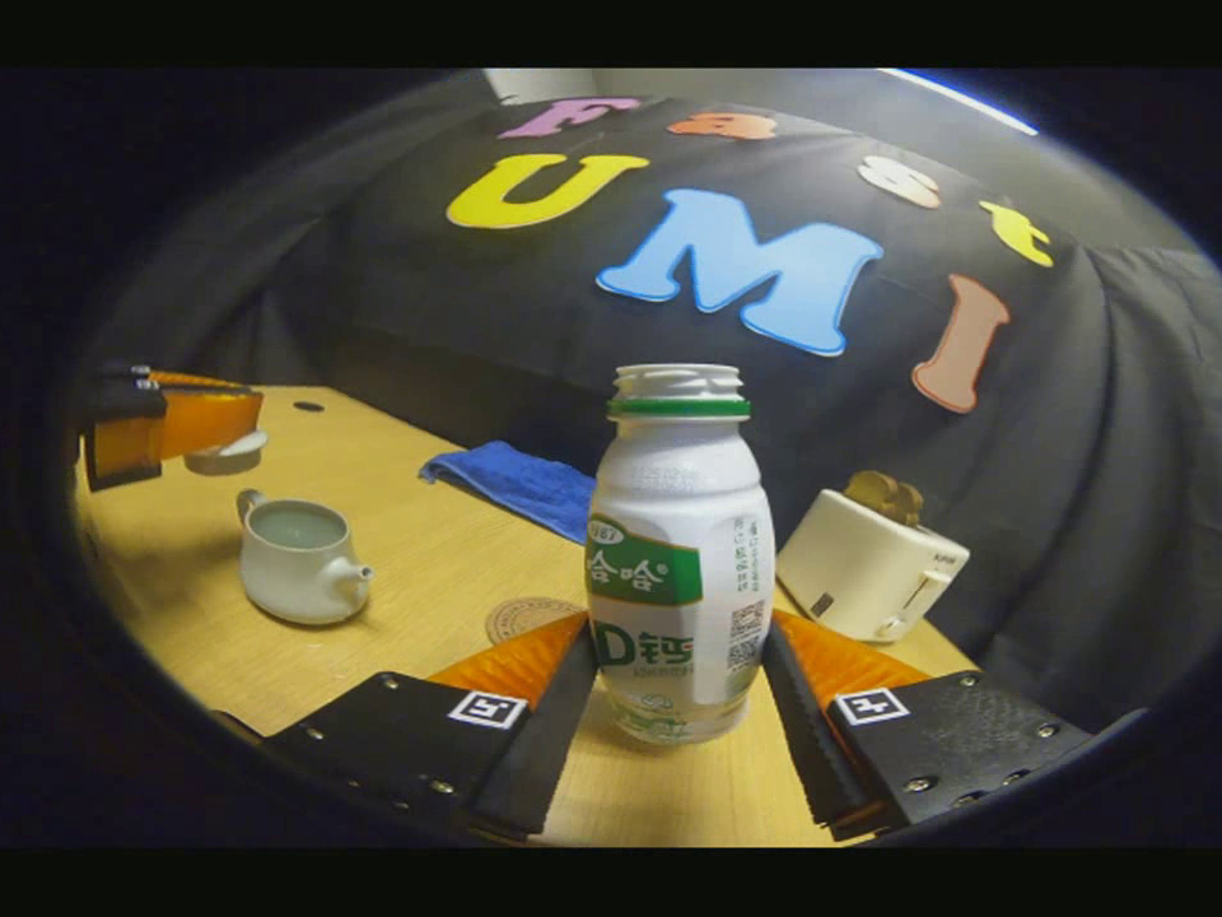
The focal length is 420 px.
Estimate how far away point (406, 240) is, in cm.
52.6
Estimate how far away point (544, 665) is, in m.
0.104
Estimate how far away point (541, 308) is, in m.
0.549
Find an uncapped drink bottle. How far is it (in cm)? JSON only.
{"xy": [680, 562], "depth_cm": 10.4}
